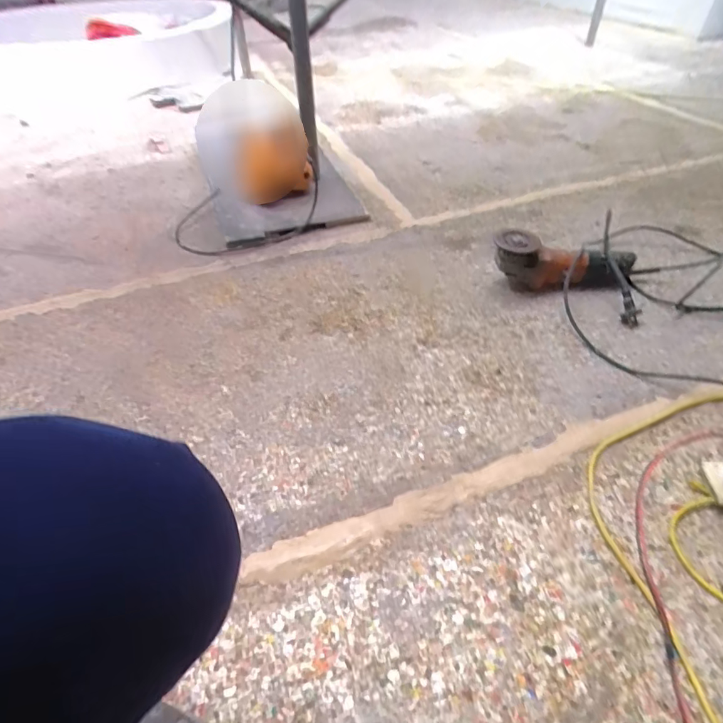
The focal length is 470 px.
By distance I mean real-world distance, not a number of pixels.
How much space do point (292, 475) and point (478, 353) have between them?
1.273 ft

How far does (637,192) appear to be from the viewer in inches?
48.60

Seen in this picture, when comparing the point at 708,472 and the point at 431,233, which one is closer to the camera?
the point at 708,472

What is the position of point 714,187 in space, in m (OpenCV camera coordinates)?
(0.941, -0.464, 1.246)

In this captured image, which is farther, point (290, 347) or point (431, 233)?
point (431, 233)

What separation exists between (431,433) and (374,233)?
2.011ft

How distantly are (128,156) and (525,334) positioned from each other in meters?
1.491

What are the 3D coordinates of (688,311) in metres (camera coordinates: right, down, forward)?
(0.626, -0.096, 0.894)

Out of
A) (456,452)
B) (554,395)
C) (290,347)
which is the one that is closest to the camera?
(456,452)

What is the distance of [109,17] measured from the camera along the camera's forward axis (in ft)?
6.245

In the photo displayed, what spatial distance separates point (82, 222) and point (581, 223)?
125.7 centimetres

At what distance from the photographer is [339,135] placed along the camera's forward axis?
157.6cm

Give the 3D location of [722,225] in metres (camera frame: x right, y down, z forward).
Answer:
(0.862, -0.326, 1.117)

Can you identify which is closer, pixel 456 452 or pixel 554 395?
pixel 456 452

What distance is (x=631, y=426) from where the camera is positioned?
27.41 inches

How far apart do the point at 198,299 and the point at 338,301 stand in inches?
11.31

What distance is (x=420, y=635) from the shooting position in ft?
1.666

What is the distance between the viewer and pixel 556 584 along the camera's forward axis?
542 millimetres

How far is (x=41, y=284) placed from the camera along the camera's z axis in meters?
1.003

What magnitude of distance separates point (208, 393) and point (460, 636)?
0.516 meters

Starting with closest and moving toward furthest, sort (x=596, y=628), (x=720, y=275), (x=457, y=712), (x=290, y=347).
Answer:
(x=457, y=712) → (x=596, y=628) → (x=290, y=347) → (x=720, y=275)

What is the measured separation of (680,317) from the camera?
2.907 feet

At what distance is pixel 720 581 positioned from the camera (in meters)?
0.538
